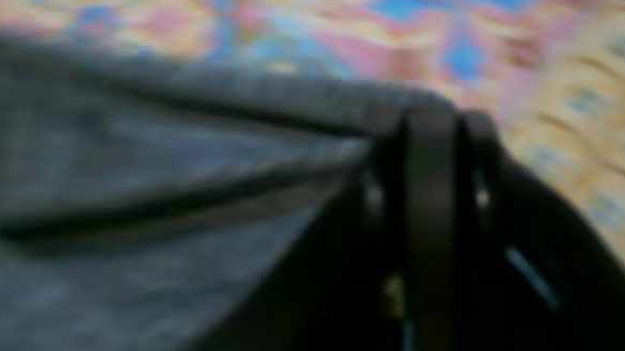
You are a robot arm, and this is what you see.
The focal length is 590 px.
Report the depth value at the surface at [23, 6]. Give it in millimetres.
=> 217 millimetres
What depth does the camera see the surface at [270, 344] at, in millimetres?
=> 67 millimetres
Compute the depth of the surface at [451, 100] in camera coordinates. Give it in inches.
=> 7.5 inches
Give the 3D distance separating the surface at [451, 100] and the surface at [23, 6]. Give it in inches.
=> 5.6 inches
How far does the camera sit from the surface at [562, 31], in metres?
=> 0.197 metres
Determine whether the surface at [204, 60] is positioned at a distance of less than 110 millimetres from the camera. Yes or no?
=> no
